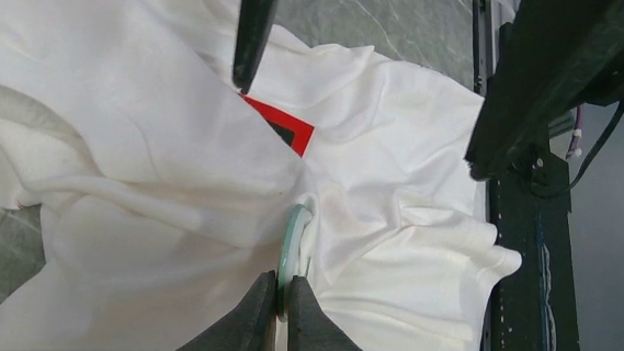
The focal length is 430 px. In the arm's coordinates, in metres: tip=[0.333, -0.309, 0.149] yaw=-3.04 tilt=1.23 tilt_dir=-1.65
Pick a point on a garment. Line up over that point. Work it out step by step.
Garment: pixel (117, 134)
Going straight down, the gripper lands at: (197, 321)
Error right in the image ≈ -0.060 m
Error up in the image ≈ 0.080 m
Image right, in the arm's axes = (cos(yaw), sin(yaw)) = (cos(-3.04), sin(-3.04)) = (-0.995, -0.101)
Image up, in the arm's axes = (-sin(yaw), cos(yaw)) = (0.101, -0.995)
Move = error right · image right + error up · image up = -0.060 · (-0.995, -0.101) + 0.080 · (0.101, -0.995) = (0.068, -0.074) m
Goal = tip + move = (0.333, -0.309) + (0.068, -0.074) = (0.401, -0.383) m
Distance to move = √(0.068² + (-0.074)²) = 0.100 m
Lined up already (within 0.02 m)? 0.100 ≥ 0.02, so no
